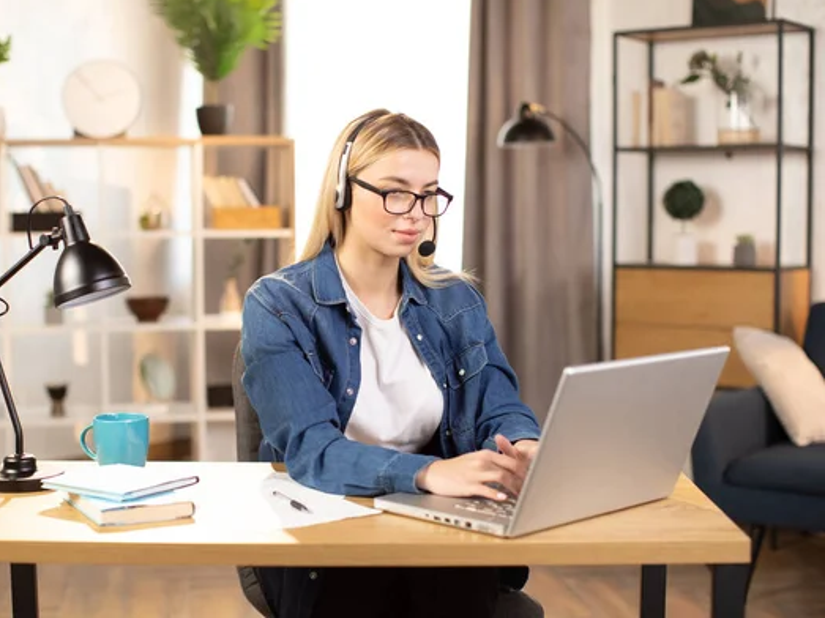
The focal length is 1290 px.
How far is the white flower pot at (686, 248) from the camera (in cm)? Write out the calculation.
Opposite edges: (686, 232), (686, 265)
Physical size ≈ 12.3 cm
Size in the image = 265 - 232 = 33 px
Depth = focal length * physical size / size in the image = 1290 * 12.3 / 33 = 480.8 cm
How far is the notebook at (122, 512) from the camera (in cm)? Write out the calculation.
Opposite edges: (73, 508), (195, 508)
Physical size ≈ 16.4 cm
Size in the image = 195 - 73 = 122 px
Depth = focal length * physical size / size in the image = 1290 * 16.4 / 122 = 173.4 cm
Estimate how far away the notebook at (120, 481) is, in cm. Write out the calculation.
Opposite edges: (42, 483), (197, 483)
Physical size ≈ 21.9 cm
Size in the image = 197 - 42 = 155 px
Depth = focal length * physical size / size in the image = 1290 * 21.9 / 155 = 182.3 cm
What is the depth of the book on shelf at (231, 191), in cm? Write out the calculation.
Opposite edges: (204, 192), (253, 192)
Physical size ≈ 18.9 cm
Size in the image = 253 - 204 = 49 px
Depth = focal length * physical size / size in the image = 1290 * 18.9 / 49 = 497.6 cm
